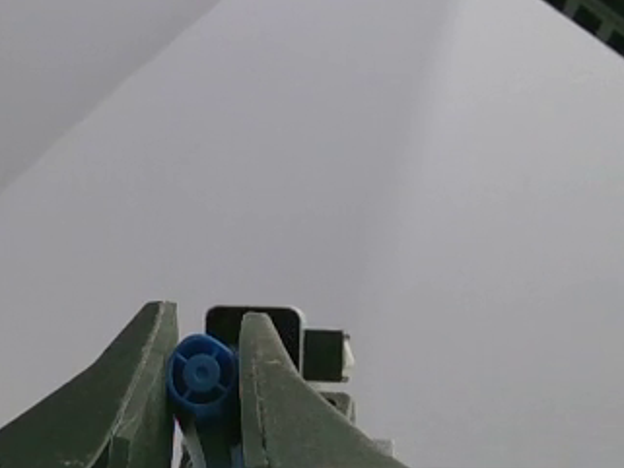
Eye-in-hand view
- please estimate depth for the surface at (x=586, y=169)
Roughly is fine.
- Roughly 87 cm from the viewpoint.
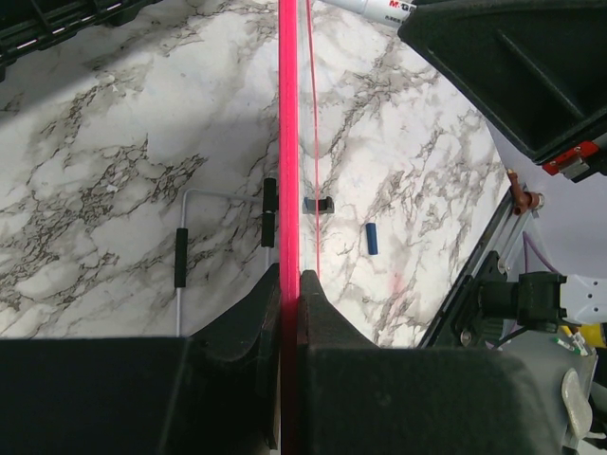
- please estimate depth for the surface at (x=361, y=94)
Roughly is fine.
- Roughly 51 cm from the viewpoint.
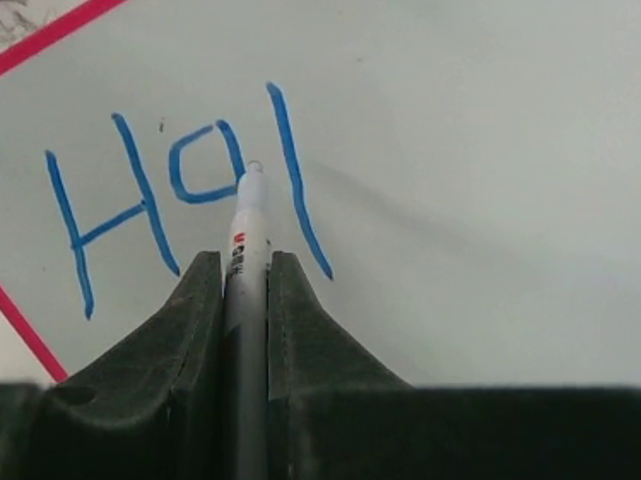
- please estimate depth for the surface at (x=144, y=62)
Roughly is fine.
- Roughly 20 cm from the viewpoint.
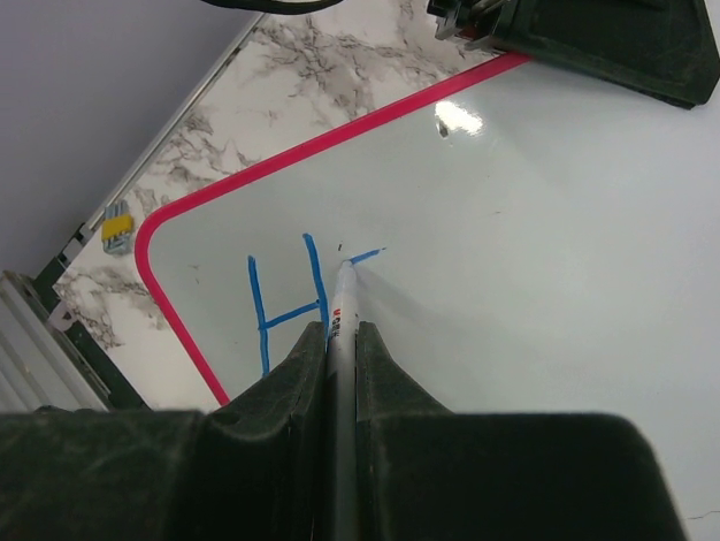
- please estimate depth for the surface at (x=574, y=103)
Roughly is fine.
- Roughly 17 cm from the viewpoint.
